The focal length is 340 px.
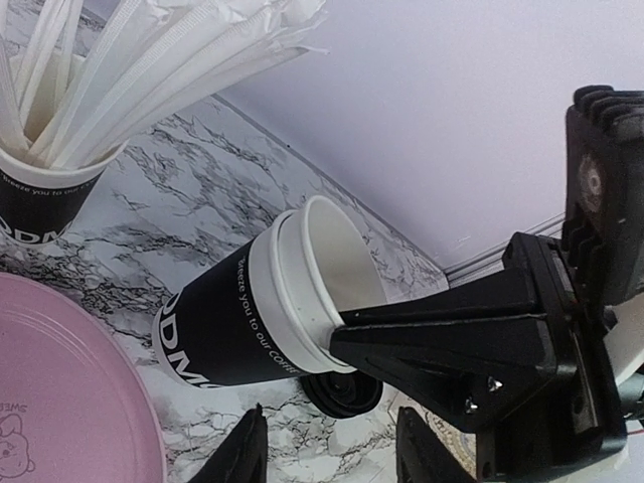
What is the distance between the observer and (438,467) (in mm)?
60

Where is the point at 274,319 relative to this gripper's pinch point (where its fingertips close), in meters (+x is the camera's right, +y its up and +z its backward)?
(-0.023, 0.024, -0.041)

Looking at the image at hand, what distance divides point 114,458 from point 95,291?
0.381 ft

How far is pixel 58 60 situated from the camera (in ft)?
0.406

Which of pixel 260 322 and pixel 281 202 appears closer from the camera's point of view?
pixel 260 322

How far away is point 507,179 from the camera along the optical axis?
58.3cm

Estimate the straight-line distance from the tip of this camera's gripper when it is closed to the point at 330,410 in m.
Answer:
0.223

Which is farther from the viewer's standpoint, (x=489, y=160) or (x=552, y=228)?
(x=552, y=228)

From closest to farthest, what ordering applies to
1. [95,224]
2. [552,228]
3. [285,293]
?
[285,293]
[95,224]
[552,228]

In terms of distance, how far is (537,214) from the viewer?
0.669m

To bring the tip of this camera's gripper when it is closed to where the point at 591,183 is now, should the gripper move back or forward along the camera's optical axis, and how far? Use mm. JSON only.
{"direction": "back", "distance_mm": 24}

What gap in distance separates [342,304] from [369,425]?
0.231 meters

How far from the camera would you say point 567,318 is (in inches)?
3.98

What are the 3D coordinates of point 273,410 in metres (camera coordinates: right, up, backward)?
(-0.049, -0.143, -0.275)

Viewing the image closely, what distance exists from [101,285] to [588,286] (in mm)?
273

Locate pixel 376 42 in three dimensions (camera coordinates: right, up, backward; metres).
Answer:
(0.063, 0.267, -0.384)

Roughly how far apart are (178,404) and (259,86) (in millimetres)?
402

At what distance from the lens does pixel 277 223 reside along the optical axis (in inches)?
5.71

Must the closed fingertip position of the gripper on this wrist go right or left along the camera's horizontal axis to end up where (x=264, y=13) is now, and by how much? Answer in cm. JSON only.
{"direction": "left", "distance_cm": 2.0}

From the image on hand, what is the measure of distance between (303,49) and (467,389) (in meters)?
0.151

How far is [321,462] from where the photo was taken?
283 millimetres

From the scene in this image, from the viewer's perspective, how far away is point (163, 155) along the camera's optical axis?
30.2 cm

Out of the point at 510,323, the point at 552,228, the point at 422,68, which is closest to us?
the point at 510,323

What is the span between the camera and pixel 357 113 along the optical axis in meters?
0.475

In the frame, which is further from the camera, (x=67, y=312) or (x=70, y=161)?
(x=67, y=312)

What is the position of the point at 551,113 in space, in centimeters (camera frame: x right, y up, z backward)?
(37.8, 22.8, -45.7)

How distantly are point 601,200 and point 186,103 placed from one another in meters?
0.153
